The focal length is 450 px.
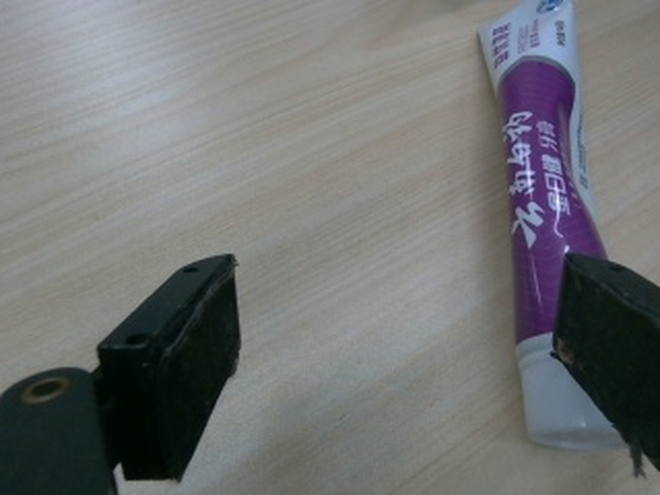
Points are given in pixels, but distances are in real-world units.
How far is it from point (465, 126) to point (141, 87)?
0.14m

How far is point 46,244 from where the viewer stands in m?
0.16

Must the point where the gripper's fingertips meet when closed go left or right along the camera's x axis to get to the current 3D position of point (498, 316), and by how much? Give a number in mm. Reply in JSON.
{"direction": "right", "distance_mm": 35}

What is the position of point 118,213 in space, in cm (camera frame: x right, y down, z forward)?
(-7.5, -1.2, 16.6)

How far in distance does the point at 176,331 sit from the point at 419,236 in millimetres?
102

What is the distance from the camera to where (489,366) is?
13.0 cm

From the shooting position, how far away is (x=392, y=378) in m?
0.13

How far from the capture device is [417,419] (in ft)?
0.40

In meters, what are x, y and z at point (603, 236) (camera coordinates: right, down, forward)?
(0.098, -0.004, 0.153)

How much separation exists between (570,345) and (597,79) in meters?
0.17

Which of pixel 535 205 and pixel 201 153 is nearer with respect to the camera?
pixel 535 205

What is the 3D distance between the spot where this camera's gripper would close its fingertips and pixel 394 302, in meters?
0.03

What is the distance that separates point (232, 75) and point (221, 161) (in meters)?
0.05

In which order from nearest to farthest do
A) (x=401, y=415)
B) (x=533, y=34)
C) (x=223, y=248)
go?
(x=401, y=415) → (x=223, y=248) → (x=533, y=34)

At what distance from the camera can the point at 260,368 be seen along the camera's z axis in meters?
0.13

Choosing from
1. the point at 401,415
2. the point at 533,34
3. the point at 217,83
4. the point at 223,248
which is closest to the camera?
the point at 401,415

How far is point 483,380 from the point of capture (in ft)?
0.42

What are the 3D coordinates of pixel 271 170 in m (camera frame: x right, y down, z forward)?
(-0.022, -0.030, 0.175)

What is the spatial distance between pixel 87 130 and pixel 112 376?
0.16 meters

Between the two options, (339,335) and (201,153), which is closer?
(339,335)

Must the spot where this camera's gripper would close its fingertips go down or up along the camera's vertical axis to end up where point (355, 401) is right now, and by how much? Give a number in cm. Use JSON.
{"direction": "down", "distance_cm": 3.6}

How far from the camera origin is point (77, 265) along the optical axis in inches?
6.10

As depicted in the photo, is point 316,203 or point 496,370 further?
point 316,203

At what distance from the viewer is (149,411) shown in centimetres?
6.6

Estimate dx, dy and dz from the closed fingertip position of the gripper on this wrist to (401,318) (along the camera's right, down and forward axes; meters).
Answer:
(0.004, 0.015, 0.027)

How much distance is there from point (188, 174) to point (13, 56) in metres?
0.12

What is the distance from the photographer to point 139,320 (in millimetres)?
72
